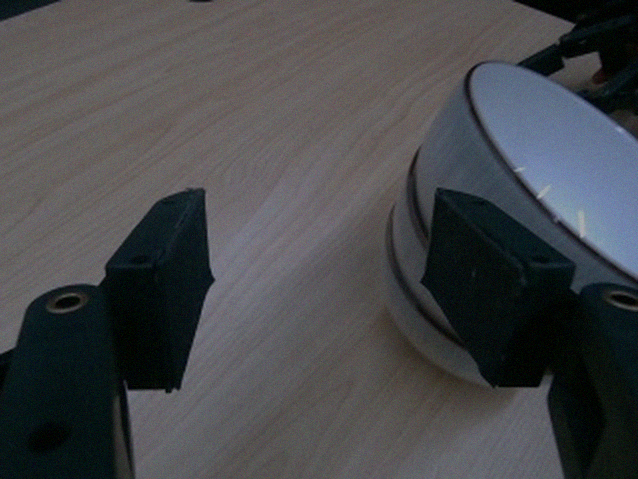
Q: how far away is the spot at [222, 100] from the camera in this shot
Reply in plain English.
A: About 35.9 centimeters from the camera.
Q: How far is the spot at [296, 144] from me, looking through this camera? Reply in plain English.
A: Estimated at 33.5 centimeters.
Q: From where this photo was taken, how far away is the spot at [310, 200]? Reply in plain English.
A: That's 30.2 centimeters.
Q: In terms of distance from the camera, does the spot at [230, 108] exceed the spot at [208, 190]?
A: Yes
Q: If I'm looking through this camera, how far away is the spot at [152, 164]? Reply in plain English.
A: About 30.9 centimeters from the camera.
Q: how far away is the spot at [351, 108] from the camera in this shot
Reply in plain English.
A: The depth is 36.7 centimeters.
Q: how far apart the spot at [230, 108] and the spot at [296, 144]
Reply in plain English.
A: Roughly 6.9 centimeters.
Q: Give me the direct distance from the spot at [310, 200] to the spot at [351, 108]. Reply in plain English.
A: ~11.1 centimeters
